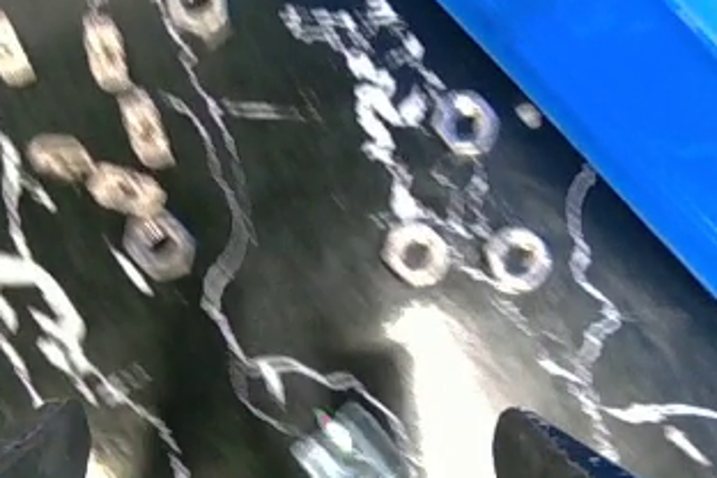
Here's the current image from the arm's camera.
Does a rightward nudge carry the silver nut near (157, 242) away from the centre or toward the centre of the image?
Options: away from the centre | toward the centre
toward the centre
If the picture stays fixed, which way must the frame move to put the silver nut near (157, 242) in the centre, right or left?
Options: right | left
left
